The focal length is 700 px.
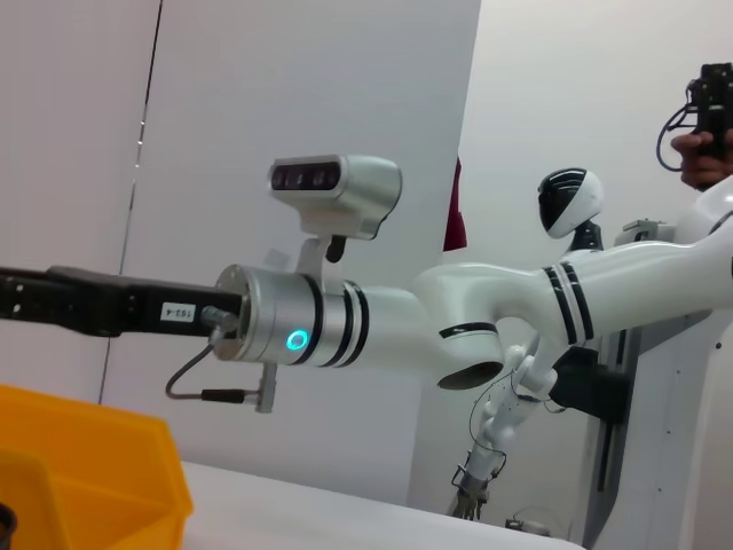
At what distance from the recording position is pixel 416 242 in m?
0.867

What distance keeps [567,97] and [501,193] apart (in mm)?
419

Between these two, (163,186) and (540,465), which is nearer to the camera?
(163,186)

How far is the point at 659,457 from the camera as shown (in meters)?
1.908

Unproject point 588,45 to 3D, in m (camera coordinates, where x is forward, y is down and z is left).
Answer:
(2.545, -0.842, -0.828)

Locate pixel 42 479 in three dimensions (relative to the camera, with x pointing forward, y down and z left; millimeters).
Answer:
(410, 117, 184)

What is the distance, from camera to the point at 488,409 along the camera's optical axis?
201.9cm

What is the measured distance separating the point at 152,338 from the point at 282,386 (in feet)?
0.586

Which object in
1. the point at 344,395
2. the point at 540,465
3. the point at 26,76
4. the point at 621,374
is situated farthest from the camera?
the point at 540,465

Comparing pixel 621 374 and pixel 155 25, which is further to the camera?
pixel 621 374

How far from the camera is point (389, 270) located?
86.8 cm

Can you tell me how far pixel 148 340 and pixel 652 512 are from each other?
1559 mm

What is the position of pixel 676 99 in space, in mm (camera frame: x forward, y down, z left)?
(2518, -639, -1134)

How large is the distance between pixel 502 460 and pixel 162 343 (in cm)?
129.6

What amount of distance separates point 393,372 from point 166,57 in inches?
19.52

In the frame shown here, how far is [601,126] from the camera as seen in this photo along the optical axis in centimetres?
252.5

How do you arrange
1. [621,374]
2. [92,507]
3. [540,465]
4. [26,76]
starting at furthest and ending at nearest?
[540,465] > [621,374] > [26,76] > [92,507]

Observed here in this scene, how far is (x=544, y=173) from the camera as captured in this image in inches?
99.71

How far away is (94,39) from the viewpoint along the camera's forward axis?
2.556 feet

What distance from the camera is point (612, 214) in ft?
8.298

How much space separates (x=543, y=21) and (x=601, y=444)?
151.1 centimetres

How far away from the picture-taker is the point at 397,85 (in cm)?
87.5
